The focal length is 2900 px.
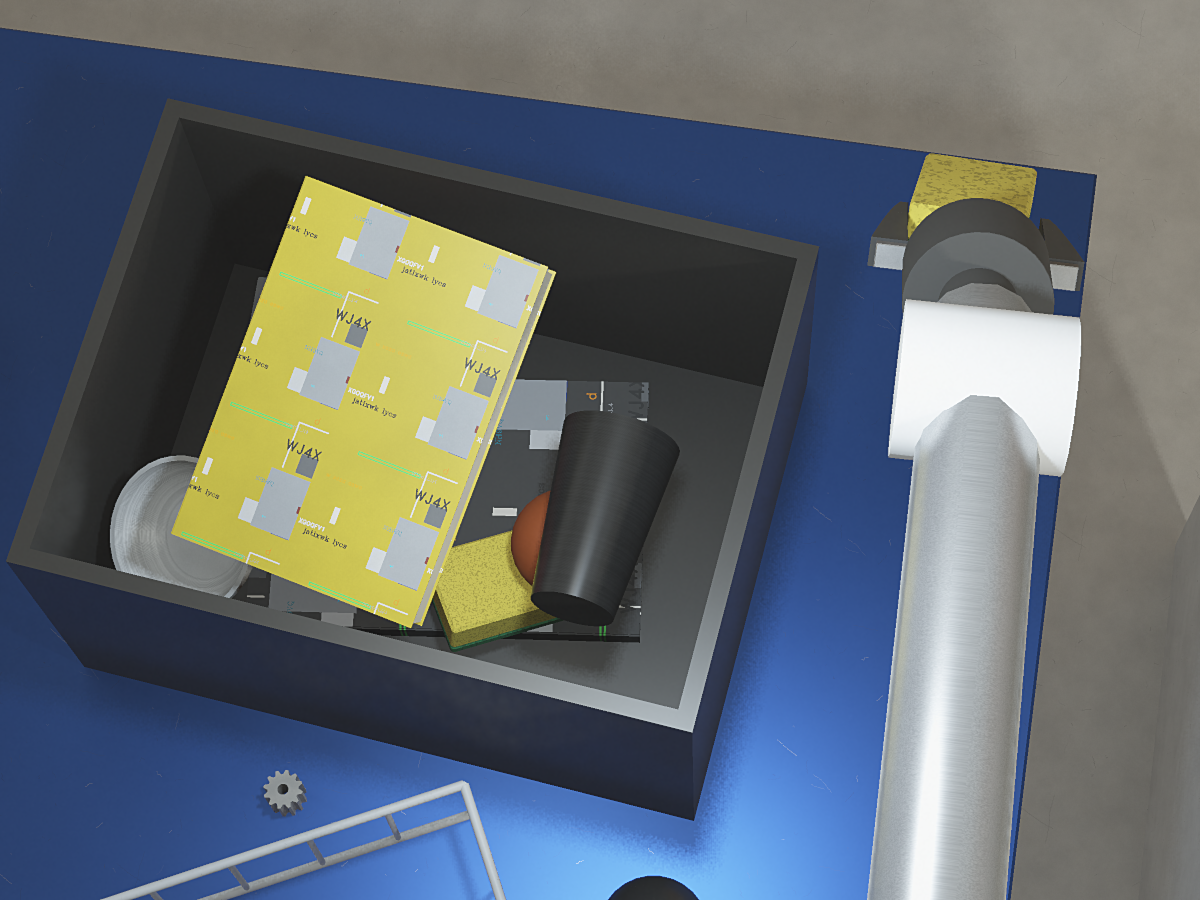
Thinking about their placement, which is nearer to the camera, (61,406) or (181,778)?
(61,406)

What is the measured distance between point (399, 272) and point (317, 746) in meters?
0.337

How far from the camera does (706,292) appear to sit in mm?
1770

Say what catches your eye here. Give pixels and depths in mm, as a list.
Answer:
- book (363, 402): 1662 mm
- gear (279, 791): 1801 mm

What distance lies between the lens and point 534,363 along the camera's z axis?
1.904 metres

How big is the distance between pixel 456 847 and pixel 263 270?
16.25 inches

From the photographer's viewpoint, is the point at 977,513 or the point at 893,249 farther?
the point at 893,249

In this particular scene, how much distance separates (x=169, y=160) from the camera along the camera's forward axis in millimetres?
1734

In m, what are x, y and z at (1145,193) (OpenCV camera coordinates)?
(0.518, -0.243, 2.756)

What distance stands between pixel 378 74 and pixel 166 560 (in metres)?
1.148

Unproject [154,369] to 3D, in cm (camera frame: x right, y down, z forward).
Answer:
(-27.7, -5.0, 180.7)

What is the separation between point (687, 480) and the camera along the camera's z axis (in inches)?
73.73

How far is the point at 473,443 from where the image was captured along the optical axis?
165.4 centimetres

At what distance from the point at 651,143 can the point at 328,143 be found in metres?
0.308

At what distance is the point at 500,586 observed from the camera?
1.793 meters

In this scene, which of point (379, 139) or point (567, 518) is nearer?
point (567, 518)

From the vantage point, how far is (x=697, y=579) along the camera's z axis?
185.0cm

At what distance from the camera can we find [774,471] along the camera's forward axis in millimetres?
1772
